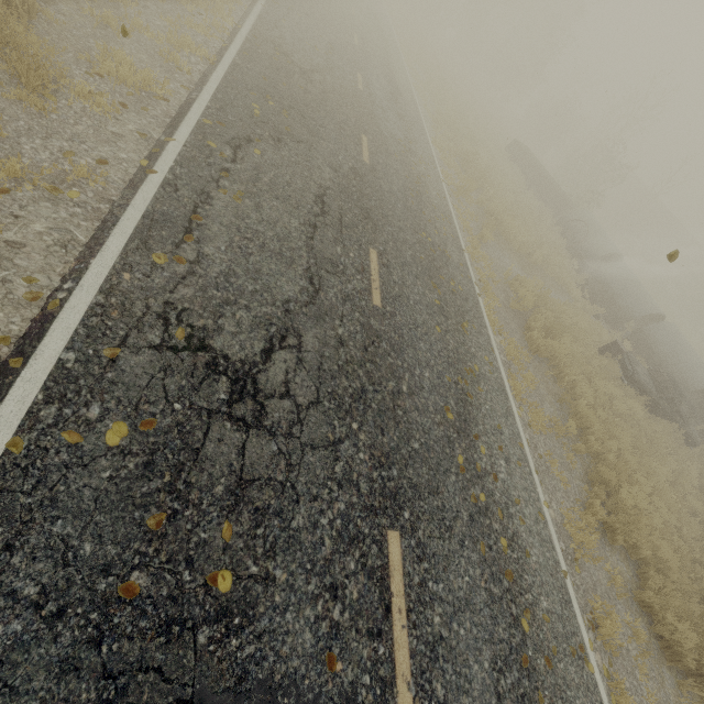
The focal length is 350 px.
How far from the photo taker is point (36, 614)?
2.25m

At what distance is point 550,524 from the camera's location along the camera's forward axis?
599 centimetres

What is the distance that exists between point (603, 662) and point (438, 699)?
12.4 feet

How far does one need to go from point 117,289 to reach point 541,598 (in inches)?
261

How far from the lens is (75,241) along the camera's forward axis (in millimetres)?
3791

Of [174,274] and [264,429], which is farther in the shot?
[174,274]

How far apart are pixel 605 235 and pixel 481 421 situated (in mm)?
19410

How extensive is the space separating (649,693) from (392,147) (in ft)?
43.2

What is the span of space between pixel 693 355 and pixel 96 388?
70.7 feet

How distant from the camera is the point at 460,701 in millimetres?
3457

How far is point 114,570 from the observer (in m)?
2.55

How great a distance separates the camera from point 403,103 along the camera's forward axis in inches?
572

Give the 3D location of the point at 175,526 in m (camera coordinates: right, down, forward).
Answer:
(-1.44, 1.42, 2.88)

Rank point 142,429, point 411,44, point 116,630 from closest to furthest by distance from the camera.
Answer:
1. point 116,630
2. point 142,429
3. point 411,44

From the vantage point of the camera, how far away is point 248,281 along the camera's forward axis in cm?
467

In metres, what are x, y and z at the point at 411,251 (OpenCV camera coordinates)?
(1.35, -2.27, 7.92)

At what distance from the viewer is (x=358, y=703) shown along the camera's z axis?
295 centimetres

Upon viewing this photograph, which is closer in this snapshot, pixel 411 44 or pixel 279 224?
pixel 279 224

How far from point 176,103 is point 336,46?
996 centimetres

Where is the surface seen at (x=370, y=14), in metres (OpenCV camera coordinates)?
(1.06, -19.70, 20.56)

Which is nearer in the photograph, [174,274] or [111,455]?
[111,455]

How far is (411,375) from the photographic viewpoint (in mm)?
5621

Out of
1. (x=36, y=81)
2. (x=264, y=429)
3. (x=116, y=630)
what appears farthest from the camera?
(x=36, y=81)
